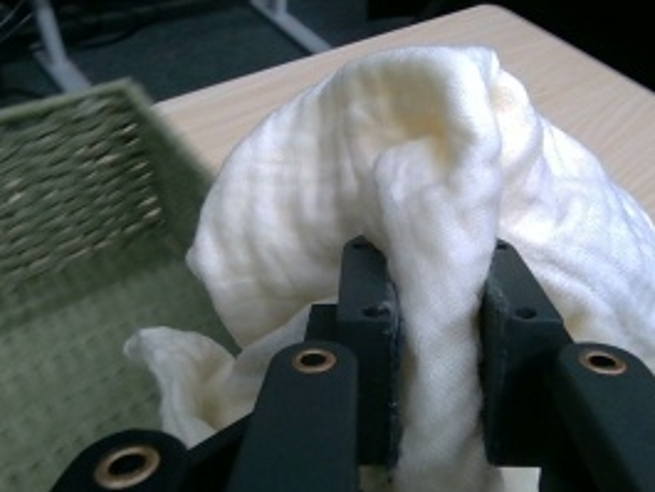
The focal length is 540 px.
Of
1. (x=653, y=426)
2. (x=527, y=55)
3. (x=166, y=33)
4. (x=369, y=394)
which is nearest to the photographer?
(x=653, y=426)

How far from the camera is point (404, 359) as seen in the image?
0.086 m

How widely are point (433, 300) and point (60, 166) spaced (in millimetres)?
284

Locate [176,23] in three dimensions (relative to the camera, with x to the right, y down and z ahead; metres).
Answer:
(-0.510, -0.761, 1.880)

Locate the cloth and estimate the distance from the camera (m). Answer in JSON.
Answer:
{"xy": [436, 179], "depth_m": 0.090}

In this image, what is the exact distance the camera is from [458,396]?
8.3 centimetres

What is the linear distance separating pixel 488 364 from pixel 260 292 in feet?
0.193

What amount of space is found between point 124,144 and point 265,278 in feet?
0.771

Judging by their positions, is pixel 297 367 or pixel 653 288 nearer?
pixel 297 367

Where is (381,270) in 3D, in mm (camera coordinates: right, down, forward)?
(10, 4, 92)

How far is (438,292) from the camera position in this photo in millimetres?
85

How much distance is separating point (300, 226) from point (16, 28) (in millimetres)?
1887

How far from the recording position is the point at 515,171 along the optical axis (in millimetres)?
109

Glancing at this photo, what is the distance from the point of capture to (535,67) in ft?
1.938

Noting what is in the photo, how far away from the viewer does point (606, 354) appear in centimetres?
7.0

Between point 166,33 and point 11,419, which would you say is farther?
point 166,33

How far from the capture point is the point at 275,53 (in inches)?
71.38

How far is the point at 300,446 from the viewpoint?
5.6 cm
